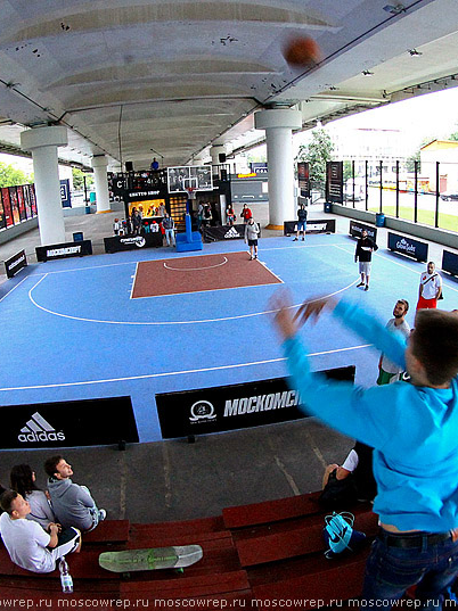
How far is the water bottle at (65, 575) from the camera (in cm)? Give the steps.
Opposite edges: (62, 558), (68, 593)
True span: about 32.7 cm
Span in the image = sqrt((68 - 62)^2 + (593 - 558)^2) = 36 px
Focal length: about 530 px
Depth = focal length * true span / span in the image = 530 * 32.7 / 36 = 481.4 cm
